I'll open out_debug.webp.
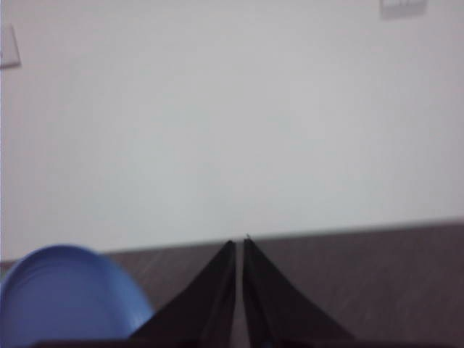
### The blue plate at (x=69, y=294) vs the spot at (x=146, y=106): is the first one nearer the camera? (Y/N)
Y

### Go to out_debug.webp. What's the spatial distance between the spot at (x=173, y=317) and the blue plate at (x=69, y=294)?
About 34.5 cm

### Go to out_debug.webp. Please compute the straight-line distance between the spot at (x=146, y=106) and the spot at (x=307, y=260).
About 47.8 cm

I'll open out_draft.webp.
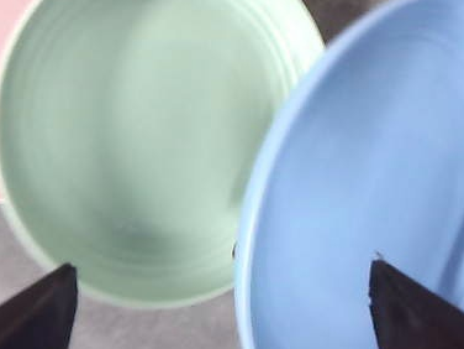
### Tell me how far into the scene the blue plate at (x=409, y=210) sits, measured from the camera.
About 26.8 cm

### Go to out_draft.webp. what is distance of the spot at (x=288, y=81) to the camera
About 33.2 cm

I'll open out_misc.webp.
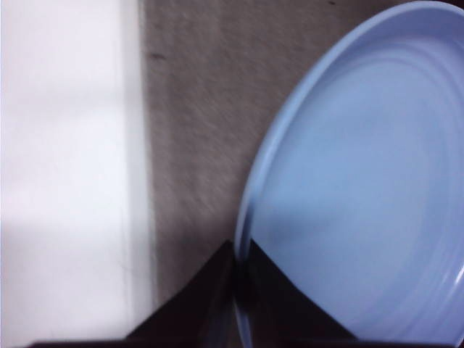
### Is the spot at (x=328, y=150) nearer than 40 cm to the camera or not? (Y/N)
Y

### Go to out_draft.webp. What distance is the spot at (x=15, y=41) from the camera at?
About 24.9 cm

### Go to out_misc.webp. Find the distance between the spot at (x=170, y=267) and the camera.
About 20.0 cm

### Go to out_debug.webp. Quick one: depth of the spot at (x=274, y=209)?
About 76.7 cm

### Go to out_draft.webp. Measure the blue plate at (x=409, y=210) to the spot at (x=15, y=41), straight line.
About 19.9 cm

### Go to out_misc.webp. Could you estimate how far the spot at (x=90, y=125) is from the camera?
About 18.6 cm

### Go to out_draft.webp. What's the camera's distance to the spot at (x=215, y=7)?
About 31.7 cm

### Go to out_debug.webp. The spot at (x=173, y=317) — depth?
About 7.3 cm

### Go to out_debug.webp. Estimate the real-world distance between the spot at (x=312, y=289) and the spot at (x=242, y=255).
About 19.4 cm

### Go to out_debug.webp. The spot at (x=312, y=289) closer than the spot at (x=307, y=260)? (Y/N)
Y

